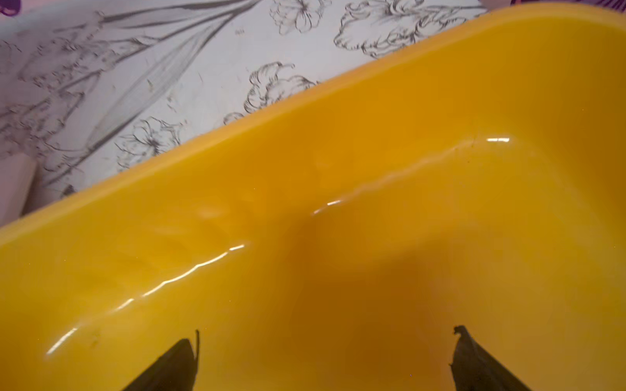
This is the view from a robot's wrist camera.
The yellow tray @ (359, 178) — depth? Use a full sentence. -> The yellow tray @ (359, 178) lies at roughly 16.0cm from the camera.
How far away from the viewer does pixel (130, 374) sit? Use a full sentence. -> The distance from the camera to pixel (130, 374) comes out to 14.5cm.
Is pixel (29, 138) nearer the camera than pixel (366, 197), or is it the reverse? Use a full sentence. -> Between pixel (29, 138) and pixel (366, 197), the one closer to the camera is pixel (366, 197).
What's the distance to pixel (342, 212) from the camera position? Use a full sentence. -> The depth of pixel (342, 212) is 16.1cm.
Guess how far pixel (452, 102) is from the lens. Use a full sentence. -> The z-distance from the camera to pixel (452, 102) is 14.3cm.
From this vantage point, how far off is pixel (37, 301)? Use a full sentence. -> The camera is separated from pixel (37, 301) by 13.6cm.
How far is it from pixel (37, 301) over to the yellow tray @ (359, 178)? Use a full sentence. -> Taking depth into account, pixel (37, 301) and the yellow tray @ (359, 178) are 18.0cm apart.
